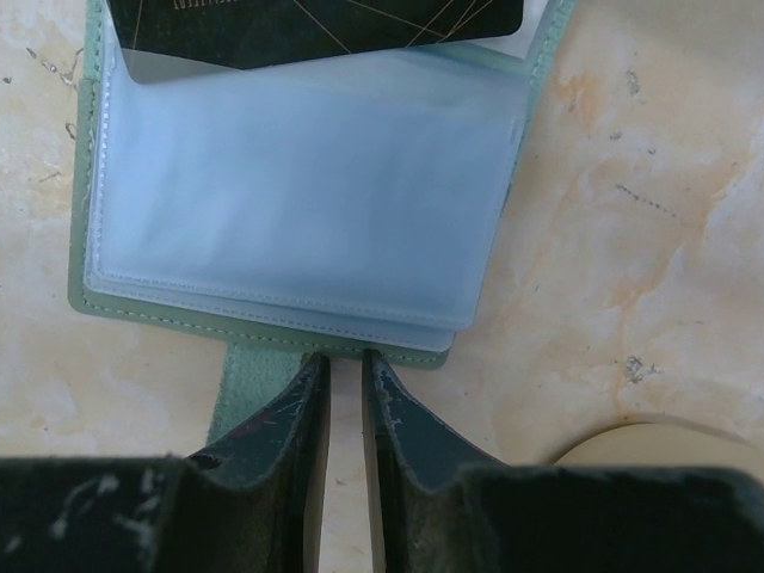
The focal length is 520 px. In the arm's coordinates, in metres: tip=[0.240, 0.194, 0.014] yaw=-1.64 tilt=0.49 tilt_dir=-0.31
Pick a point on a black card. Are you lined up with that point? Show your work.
Black card: pixel (245, 35)
Spot straight below the gripper: (346, 361)
Error right in the picture ≈ -0.022 m
Error up in the picture ≈ 0.084 m
Picture right, in the arm's axes = (cos(yaw), sin(yaw)) = (cos(-1.64), sin(-1.64)) = (-0.069, -0.998)
Picture up, in the arm's axes = (-sin(yaw), cos(yaw)) = (0.998, -0.069)
Move = error right × picture right + error up × picture up = -0.022 × (-0.069, -0.998) + 0.084 × (0.998, -0.069) = (0.085, 0.016) m
New position = tip + move = (0.240, 0.194) + (0.085, 0.016) = (0.325, 0.210) m
Length of the move = √(0.085² + 0.016²) = 0.086 m
Lined up (within 0.02 m)? 0.086 ≥ 0.02, so no
